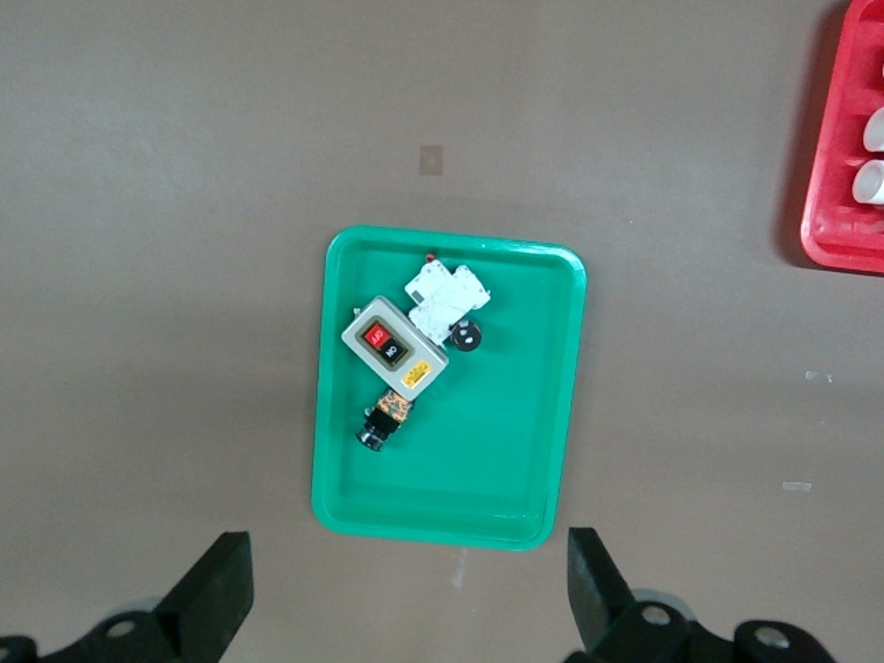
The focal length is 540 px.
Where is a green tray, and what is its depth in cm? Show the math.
Location: (467, 475)
Edge pixels: (429, 540), (460, 235)
Apparent size = sqrt((460 - 429)**2 + (540 - 235)**2) = 307 px
Actual size ~ 33.0 cm
Depth = focal length * actual size / apparent size = 540 * 33.0 / 307 = 58.0 cm
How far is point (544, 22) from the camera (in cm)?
52.4
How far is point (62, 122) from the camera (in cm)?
54.9
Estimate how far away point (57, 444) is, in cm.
60.6
